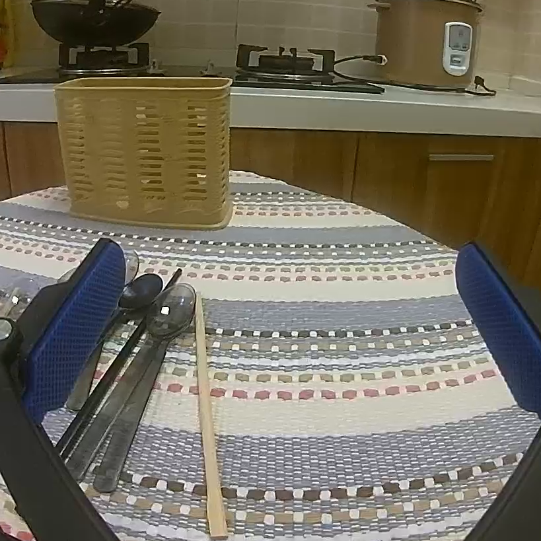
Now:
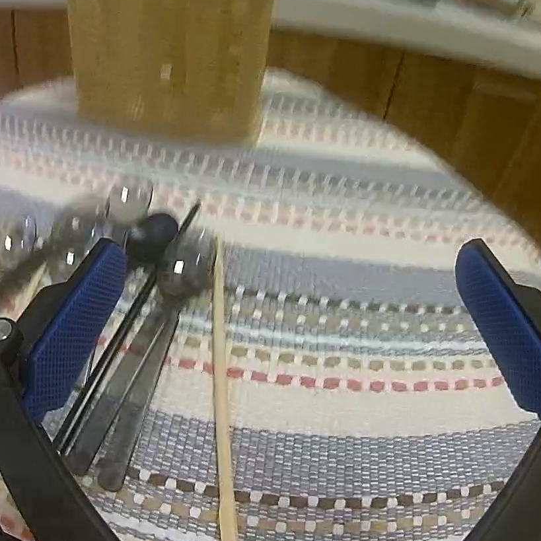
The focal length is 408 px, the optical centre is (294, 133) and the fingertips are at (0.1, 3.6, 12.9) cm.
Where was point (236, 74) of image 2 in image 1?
[205, 164]
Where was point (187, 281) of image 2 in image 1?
[172, 324]
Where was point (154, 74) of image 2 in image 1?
[133, 170]
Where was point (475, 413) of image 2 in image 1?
[451, 408]
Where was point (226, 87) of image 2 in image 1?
[197, 177]
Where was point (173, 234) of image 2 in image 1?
[159, 290]
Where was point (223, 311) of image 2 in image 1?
[205, 346]
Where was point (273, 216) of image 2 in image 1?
[246, 275]
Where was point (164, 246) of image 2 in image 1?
[151, 300]
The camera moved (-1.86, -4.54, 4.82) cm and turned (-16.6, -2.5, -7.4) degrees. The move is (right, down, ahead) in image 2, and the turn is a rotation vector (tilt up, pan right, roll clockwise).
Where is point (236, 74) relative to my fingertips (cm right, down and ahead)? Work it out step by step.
In image 1: (205, 164)
Lens distortion: small
With the camera's turn undone = (205, 164) rotated by (16.6, 2.5, 7.4) degrees = (226, 34)
Disparity in y = 34 − 74 = -40 px
Pixels from centre = 34 − 133 = -99 px
Depth = (focal length × move down − pixels from centre × move ahead) ÷ disparity = (408 × (-4.54) − (-99) × 4.82) ÷ (-40) = (-1852.32 − (-477.18)) ÷ (-40) = -1375.14 ÷ (-40) = 34.4 cm
Right of the camera ≈ -4.9 cm
Down from the camera ≈ -5.1 cm
Offset = (right, down, depth) − fingertips = (-4.9, -5.1, 34.4) − (0.1, 3.6, 12.9) = (-5.0, -8.7, 21.5) cm
Between the fingers? no
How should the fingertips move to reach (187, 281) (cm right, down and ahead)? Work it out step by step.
In image 1: (172, 324)
Lens distortion: too large to triangulate
Depth by eye ≈ 22.5 cm
Right of the camera ≈ -6.3 cm
Down from the camera ≈ 8.7 cm
Offset = (right, down, depth) − fingertips = (-6.3, 8.7, 22.5) − (0.1, 3.6, 12.9) = (-6.4, 5.1, 9.6) cm
Between the fingers? no
